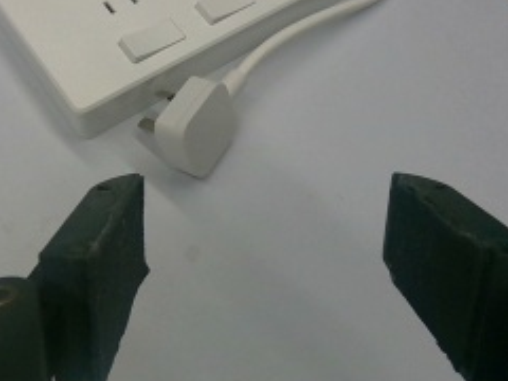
Q: Viewed upside down, would the white plug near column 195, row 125 look lower in the photo than the power strip?
A: no
Q: To fix the centring error on the power strip, should the camera be rotated left or right?
A: left
Q: Which side edge of the image is the power strip close to, right or left?
A: left
